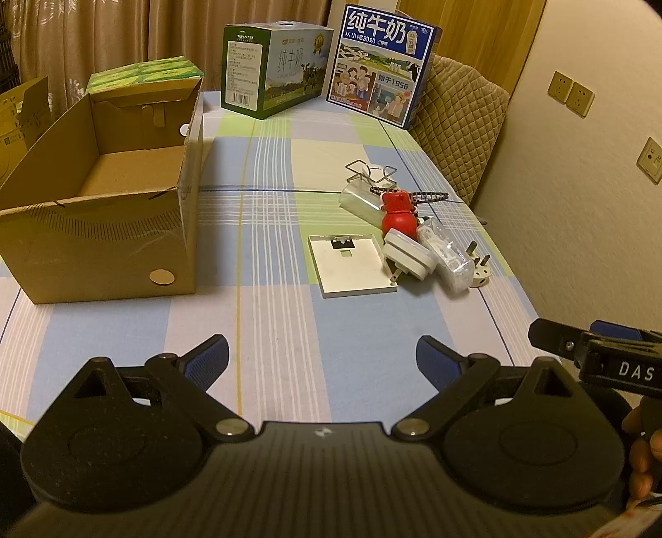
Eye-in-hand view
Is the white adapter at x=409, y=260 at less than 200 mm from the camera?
no
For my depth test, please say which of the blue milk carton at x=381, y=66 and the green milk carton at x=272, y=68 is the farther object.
blue milk carton
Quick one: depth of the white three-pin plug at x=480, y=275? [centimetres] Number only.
36.2
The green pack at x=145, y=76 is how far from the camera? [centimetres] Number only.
48.8
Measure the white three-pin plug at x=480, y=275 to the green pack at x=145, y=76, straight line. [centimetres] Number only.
72.4
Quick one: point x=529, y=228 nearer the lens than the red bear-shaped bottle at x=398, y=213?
no
